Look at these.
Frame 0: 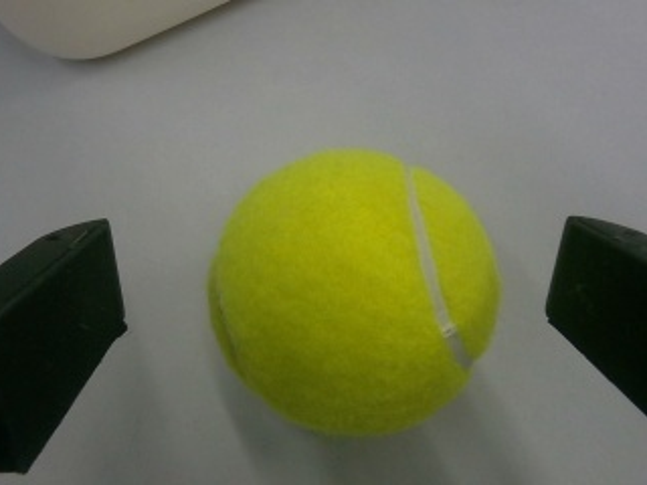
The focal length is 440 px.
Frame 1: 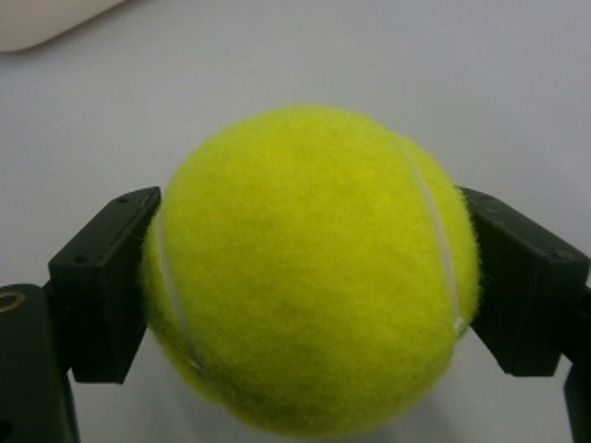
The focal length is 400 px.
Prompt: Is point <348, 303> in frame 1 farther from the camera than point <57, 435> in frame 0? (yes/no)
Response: no

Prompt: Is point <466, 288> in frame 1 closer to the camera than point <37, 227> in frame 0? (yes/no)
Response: yes

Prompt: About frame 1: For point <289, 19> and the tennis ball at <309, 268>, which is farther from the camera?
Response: point <289, 19>

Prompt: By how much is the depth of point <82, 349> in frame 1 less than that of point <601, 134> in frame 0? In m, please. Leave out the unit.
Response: 0.096

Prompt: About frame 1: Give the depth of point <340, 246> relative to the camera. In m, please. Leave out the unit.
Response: 0.065

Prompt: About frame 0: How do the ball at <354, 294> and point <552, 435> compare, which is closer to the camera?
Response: ball at <354, 294>

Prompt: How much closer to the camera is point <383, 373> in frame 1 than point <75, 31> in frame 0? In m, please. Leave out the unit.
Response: 0.090

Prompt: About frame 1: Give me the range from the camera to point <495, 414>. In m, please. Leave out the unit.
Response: 0.121

